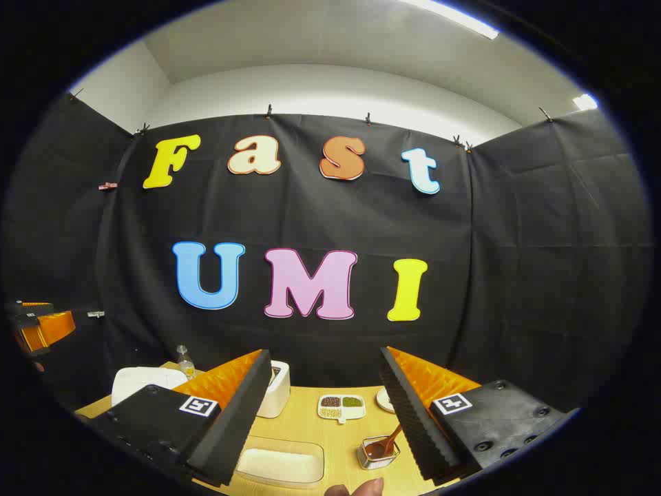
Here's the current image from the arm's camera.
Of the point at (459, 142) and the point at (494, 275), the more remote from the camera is the point at (459, 142).
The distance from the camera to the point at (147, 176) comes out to 71.8 cm.
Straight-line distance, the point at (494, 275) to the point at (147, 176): 175.9 cm.
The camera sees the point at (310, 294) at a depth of 85.6 cm.
